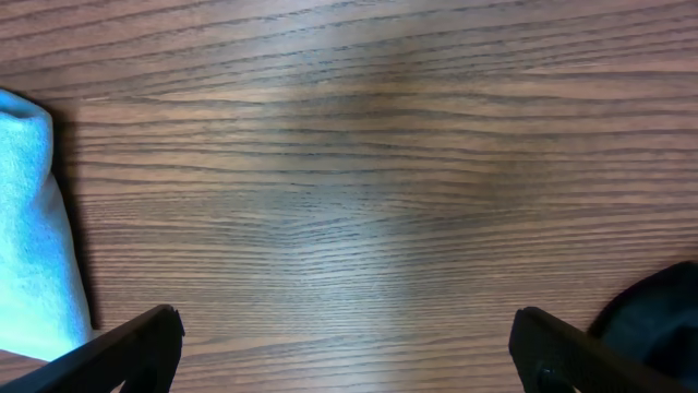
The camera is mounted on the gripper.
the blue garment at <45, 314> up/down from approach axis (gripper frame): down by 0.08 meters
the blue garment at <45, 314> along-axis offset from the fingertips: 0.08 meters
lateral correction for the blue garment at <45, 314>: left
